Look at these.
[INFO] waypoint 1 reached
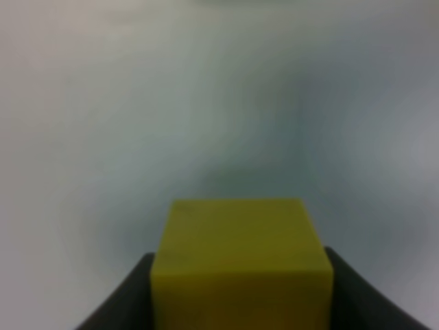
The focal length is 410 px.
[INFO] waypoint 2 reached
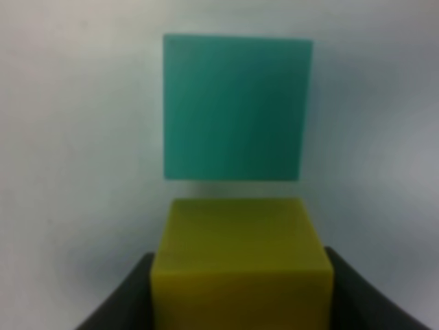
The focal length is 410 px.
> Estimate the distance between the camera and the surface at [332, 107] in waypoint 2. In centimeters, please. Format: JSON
{"value_cm": 15.2}
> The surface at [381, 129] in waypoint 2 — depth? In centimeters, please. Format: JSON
{"value_cm": 15.8}
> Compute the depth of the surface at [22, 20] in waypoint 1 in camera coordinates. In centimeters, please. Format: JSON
{"value_cm": 15.7}
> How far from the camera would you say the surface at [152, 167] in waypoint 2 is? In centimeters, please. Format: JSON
{"value_cm": 15.4}
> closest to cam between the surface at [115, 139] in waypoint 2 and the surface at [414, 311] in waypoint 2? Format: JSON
{"value": "surface at [115, 139] in waypoint 2"}
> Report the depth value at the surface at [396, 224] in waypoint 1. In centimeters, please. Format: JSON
{"value_cm": 20.3}
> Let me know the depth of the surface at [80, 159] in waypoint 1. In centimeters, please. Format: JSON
{"value_cm": 17.7}
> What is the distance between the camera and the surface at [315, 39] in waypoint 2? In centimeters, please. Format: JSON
{"value_cm": 14.6}
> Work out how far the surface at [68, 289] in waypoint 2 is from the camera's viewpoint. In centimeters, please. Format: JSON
{"value_cm": 16.7}
